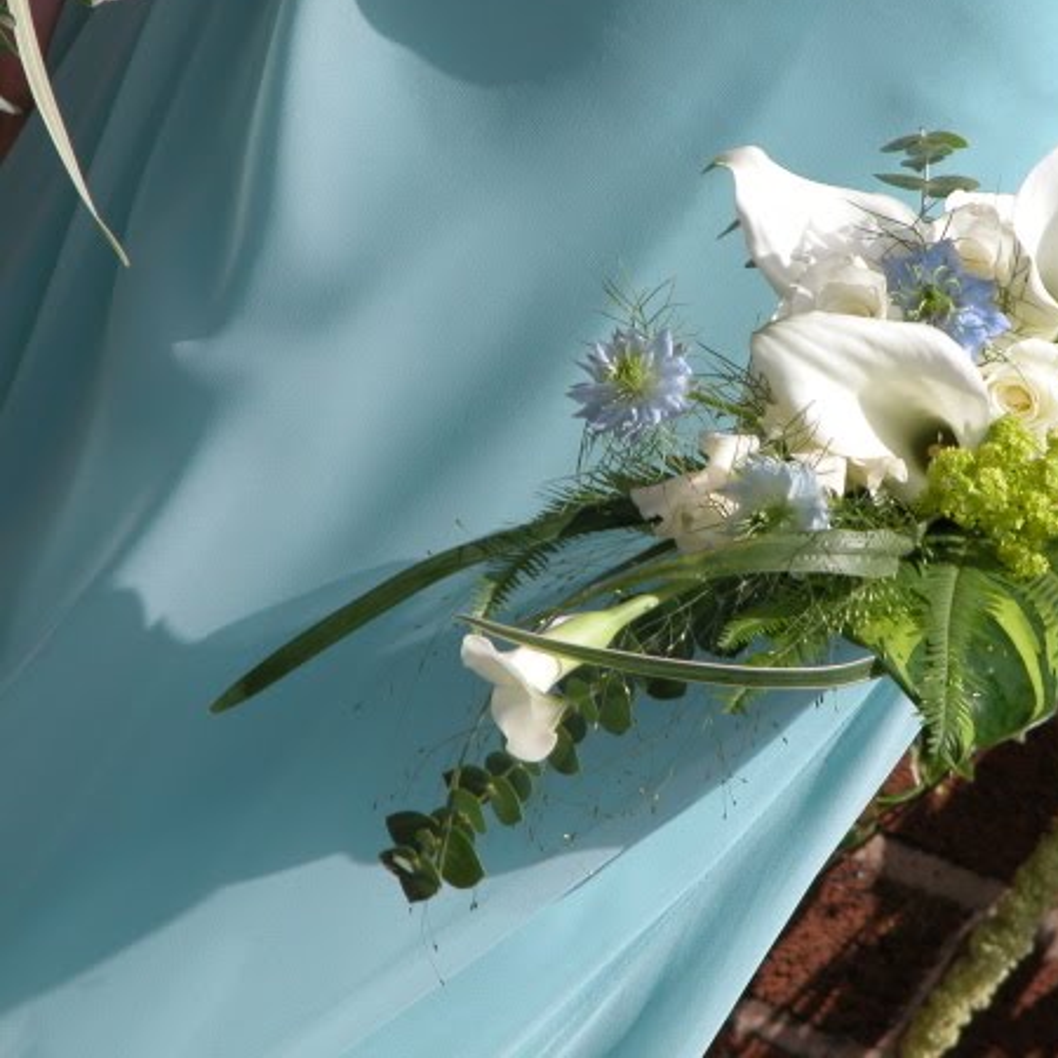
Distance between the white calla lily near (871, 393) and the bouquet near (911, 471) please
4.4 cm.
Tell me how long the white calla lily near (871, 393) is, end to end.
8.8 cm.
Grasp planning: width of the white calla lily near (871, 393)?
5.4 cm.
